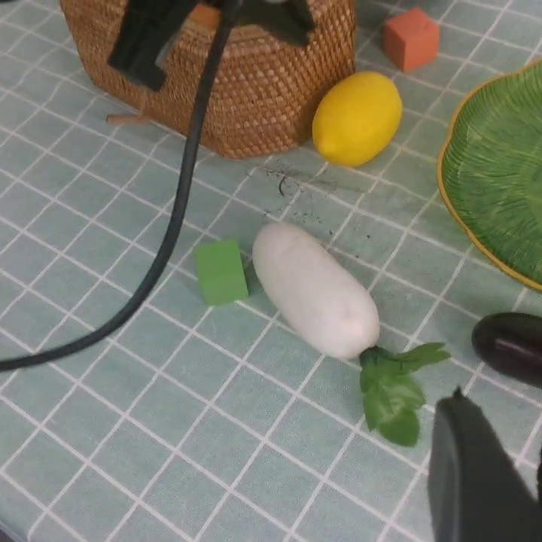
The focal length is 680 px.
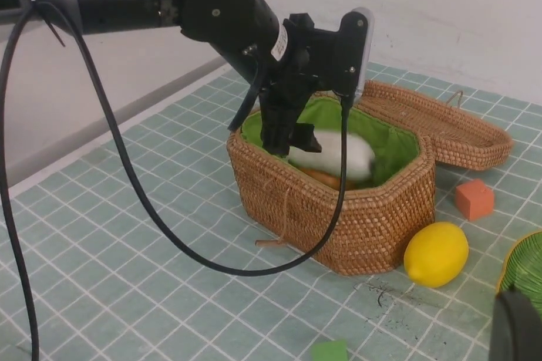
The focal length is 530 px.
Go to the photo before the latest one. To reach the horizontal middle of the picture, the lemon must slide left.
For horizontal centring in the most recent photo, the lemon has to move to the left.
